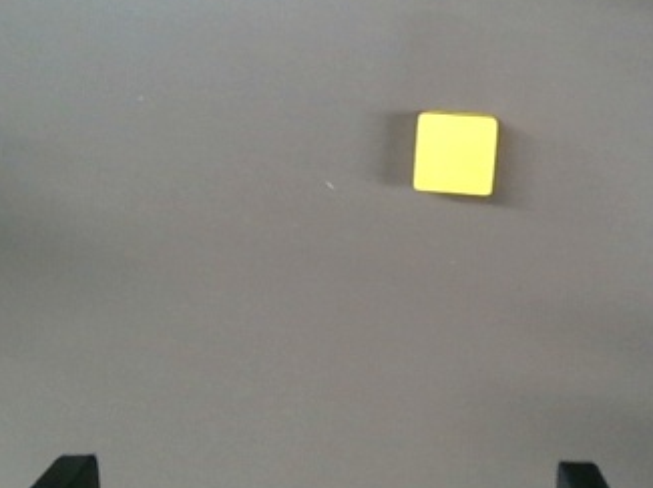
Prompt: Width across the yellow block, please.
Response: about 0.048 m

